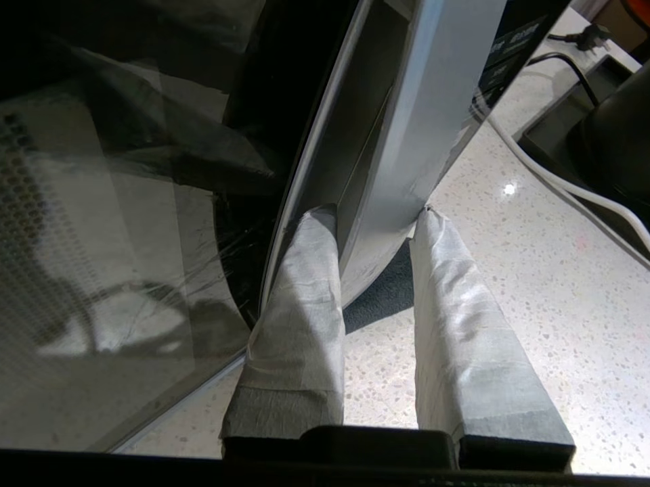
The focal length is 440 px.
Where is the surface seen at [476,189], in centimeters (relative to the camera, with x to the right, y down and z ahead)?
(13.3, -4.8, 37.9)

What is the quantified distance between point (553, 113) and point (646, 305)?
7.95 inches

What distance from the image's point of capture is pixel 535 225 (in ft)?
1.229

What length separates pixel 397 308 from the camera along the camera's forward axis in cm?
30.9

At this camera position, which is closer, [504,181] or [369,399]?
[369,399]

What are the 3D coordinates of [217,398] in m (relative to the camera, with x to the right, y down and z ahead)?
(-0.064, 0.091, 0.255)

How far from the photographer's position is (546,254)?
36.1 centimetres

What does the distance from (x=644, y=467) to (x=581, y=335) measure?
96mm

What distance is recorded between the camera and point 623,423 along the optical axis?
308 millimetres

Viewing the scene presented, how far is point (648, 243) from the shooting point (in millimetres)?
364

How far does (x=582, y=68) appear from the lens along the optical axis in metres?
0.472

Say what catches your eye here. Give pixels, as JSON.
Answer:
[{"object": "curved silver handle", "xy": [391, 161]}, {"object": "white cable", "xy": [625, 215]}]

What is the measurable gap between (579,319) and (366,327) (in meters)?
0.178

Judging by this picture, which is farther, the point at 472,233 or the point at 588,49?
the point at 588,49

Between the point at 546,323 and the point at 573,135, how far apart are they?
20.6 cm

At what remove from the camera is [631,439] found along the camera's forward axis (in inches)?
11.96

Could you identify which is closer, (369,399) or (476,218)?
(369,399)

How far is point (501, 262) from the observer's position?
13.63 inches
